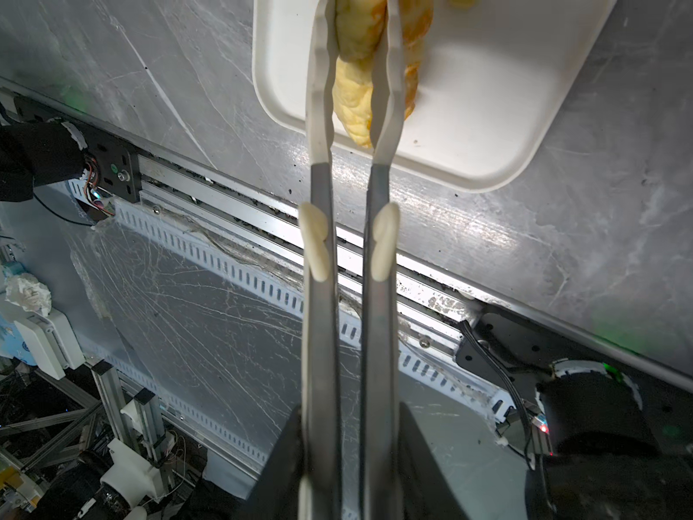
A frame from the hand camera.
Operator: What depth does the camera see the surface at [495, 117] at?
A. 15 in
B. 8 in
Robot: B. 8 in
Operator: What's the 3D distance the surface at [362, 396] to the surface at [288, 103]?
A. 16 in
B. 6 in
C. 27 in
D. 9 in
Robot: D. 9 in
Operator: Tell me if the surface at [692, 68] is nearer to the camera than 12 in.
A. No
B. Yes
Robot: B. Yes
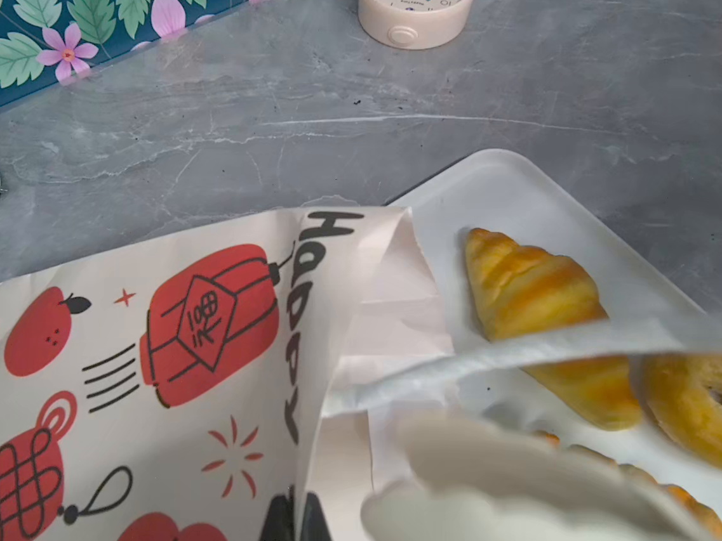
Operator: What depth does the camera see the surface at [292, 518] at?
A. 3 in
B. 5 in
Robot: A. 3 in
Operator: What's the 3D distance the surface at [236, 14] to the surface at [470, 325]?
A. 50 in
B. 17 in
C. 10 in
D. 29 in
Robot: B. 17 in
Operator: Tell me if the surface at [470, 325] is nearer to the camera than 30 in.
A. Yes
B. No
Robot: A. Yes
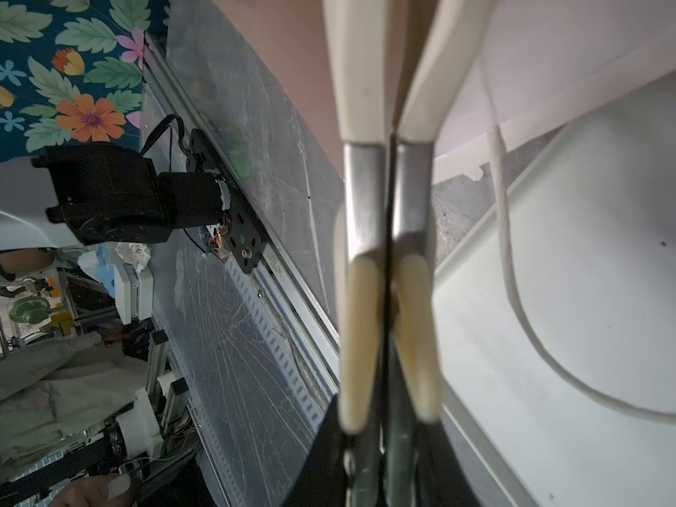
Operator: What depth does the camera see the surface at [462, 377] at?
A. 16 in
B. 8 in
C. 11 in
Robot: B. 8 in
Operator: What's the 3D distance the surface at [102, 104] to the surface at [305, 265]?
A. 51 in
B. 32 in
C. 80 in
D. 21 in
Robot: D. 21 in
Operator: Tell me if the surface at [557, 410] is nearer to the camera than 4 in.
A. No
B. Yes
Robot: A. No
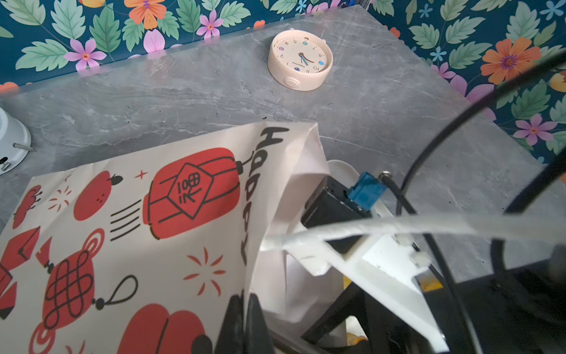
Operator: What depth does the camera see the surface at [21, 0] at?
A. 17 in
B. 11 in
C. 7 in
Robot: B. 11 in
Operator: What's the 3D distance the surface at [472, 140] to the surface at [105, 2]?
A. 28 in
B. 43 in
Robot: A. 28 in
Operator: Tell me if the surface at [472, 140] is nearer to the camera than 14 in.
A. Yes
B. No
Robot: B. No
